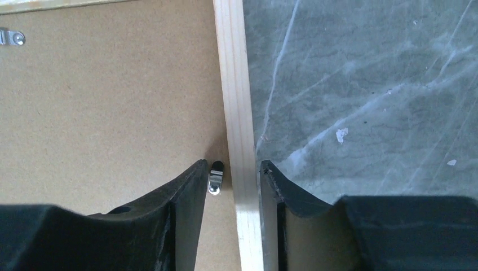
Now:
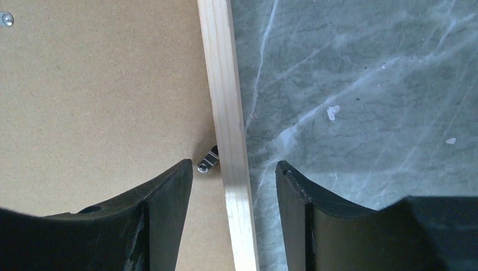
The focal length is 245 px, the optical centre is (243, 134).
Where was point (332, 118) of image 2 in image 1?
[341, 140]
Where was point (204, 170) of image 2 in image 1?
[214, 191]
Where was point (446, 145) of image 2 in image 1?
[447, 167]
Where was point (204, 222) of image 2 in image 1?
[212, 242]
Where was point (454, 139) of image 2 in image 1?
[455, 161]
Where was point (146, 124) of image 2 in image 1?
[156, 144]
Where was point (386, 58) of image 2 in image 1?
[392, 85]
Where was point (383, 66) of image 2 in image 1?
[389, 92]
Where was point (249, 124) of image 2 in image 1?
[260, 145]
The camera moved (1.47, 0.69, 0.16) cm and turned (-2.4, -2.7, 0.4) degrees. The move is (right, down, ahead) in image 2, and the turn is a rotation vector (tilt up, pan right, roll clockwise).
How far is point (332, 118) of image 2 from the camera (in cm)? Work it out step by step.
Match in image 1: (341, 140)
Lens distortion: small
With the camera's turn undone = (341, 140) rotated by (2.4, 2.7, -0.4) degrees = (355, 129)
Disparity in x = 355 - 332 = 23 px
Pixels from centre = 355 - 243 = 112 px
Depth = (focal length × move right - pixels from centre × move ahead) / disparity = (245 × 1.47 - 112 × 0.16) / 23 = (360.15 - 17.92) / 23 = 342.23 / 23 = 14.9 cm
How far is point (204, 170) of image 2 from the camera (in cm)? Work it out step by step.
Match in image 1: (214, 191)
Lens distortion: small
With the camera's turn undone = (214, 191) rotated by (2.4, 2.7, -0.4) degrees = (226, 180)
Disparity in x = 226 - 204 = 22 px
Pixels from centre = 226 - 243 = -17 px
Depth = (focal length × move right - pixels from centre × move ahead) / disparity = (245 × 1.47 - (-17) × 0.16) / 22 = (360.15 - (-2.72)) / 22 = 362.87 / 22 = 16.5 cm
